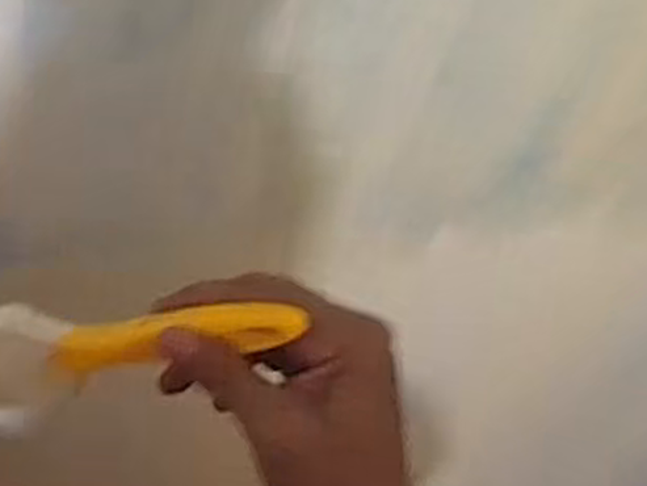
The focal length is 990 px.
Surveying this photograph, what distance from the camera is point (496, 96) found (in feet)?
2.087

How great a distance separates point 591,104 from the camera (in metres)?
0.670

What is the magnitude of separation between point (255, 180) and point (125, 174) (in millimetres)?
84

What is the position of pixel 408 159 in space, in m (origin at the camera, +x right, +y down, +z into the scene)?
(0.050, -0.053, 0.655)

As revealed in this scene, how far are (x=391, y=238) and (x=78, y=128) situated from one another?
26.0cm

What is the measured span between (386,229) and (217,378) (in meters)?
0.320

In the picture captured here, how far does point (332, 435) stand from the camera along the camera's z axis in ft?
1.292

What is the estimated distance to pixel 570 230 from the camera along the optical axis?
0.809 metres

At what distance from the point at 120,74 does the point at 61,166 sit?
7.4 cm

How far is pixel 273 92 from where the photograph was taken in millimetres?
563

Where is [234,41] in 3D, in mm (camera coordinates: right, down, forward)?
(-48, -106, 523)

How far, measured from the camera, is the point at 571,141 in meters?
0.695

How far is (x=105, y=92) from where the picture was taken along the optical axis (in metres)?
0.521

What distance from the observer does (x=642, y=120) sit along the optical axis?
70.3 cm

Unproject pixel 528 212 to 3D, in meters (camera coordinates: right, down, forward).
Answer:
(0.138, -0.021, 0.749)

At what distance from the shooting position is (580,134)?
69.3 cm
